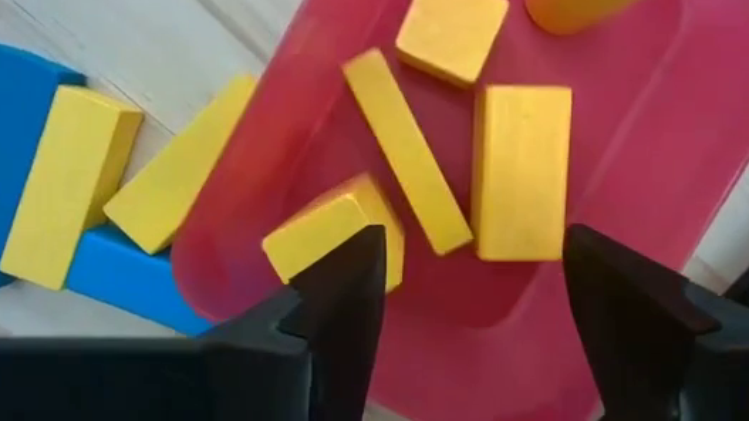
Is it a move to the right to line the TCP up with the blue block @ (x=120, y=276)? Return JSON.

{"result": false}

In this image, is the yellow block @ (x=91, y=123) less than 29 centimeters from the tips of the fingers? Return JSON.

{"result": true}

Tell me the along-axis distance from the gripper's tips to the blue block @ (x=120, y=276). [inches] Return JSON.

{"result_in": 2.1}

